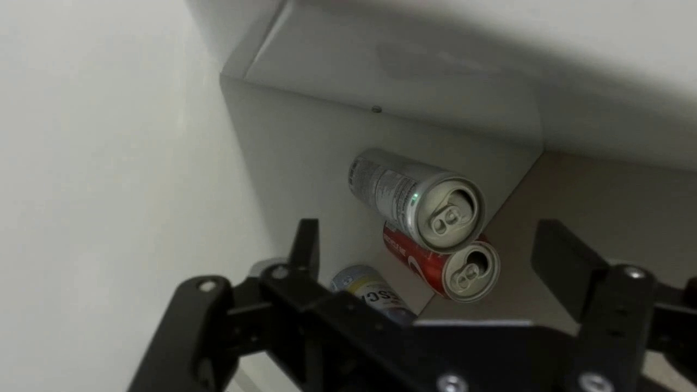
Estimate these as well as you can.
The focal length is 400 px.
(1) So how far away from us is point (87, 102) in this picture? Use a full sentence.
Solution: The depth of point (87, 102) is 32.5 centimetres.
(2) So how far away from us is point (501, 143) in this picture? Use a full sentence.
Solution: The depth of point (501, 143) is 44.3 centimetres.
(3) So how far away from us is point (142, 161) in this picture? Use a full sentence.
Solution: The depth of point (142, 161) is 34.7 centimetres.
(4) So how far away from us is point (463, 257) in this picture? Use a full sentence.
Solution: The depth of point (463, 257) is 31.4 centimetres.
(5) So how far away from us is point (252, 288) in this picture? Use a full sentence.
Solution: The depth of point (252, 288) is 11.8 centimetres.
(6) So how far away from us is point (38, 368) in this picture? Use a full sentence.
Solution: The depth of point (38, 368) is 35.7 centimetres.
